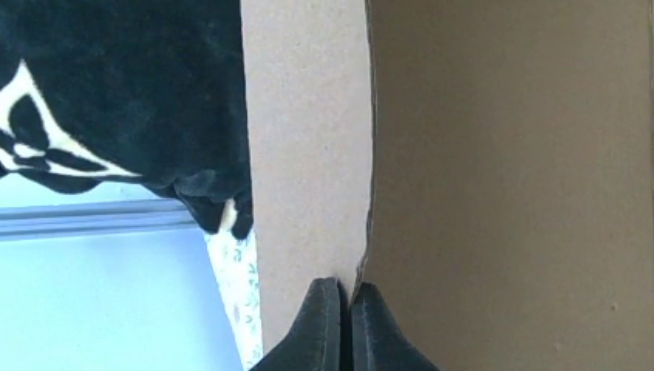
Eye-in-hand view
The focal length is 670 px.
farther of point column 73, row 317 and point column 642, row 99 ... point column 73, row 317
camera-nearest of point column 387, row 339 and point column 626, row 36 ... point column 387, row 339
point column 121, row 110 z distance from camera ... 504 millimeters
nearer of point column 651, row 275 and point column 224, row 30 ... point column 651, row 275
